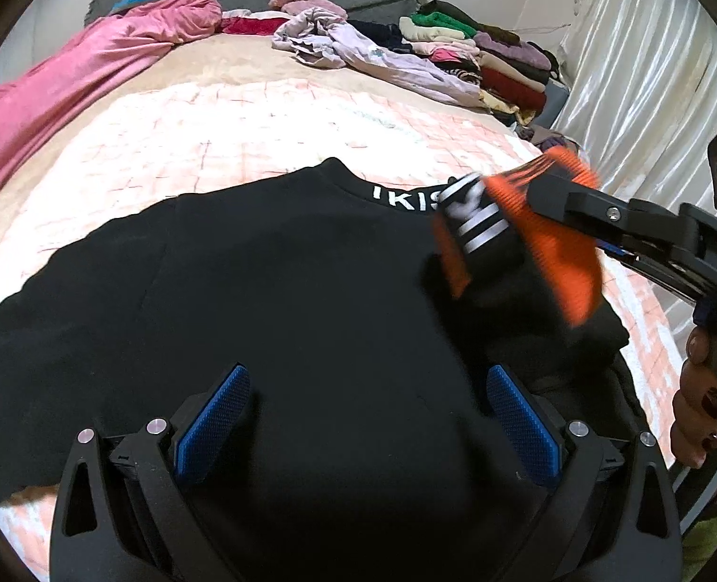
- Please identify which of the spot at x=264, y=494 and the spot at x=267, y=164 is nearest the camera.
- the spot at x=264, y=494
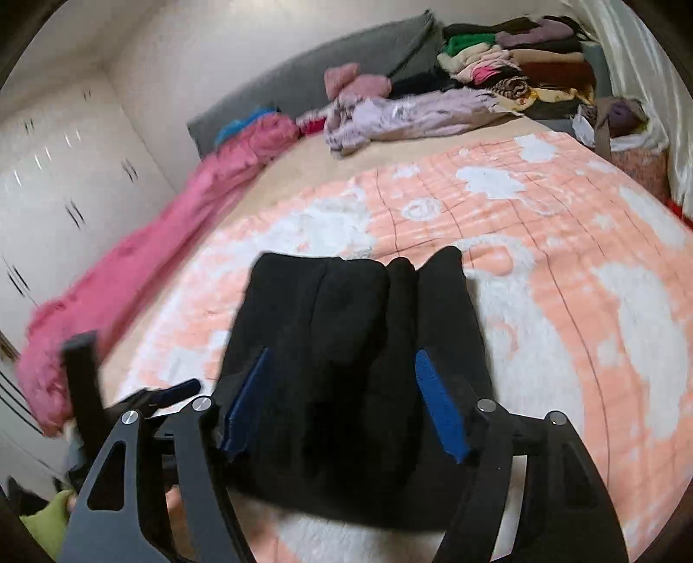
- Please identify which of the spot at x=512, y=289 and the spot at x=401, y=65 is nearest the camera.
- the spot at x=512, y=289
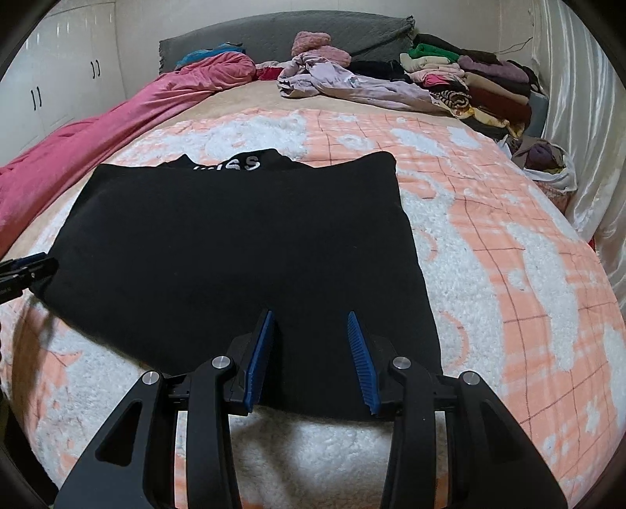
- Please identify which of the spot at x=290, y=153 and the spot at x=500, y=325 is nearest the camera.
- the spot at x=500, y=325
